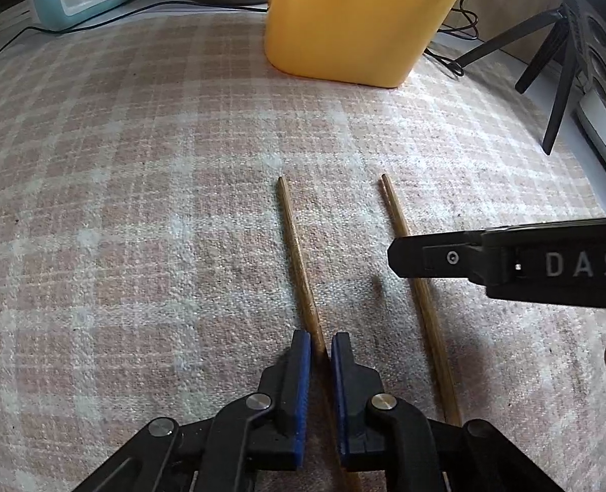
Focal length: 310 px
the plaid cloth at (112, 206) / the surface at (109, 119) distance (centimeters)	7
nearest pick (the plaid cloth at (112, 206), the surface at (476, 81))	plaid cloth at (112, 206)
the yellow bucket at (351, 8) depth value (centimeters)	16
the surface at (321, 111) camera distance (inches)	8
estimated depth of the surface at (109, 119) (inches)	6
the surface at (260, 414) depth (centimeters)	7
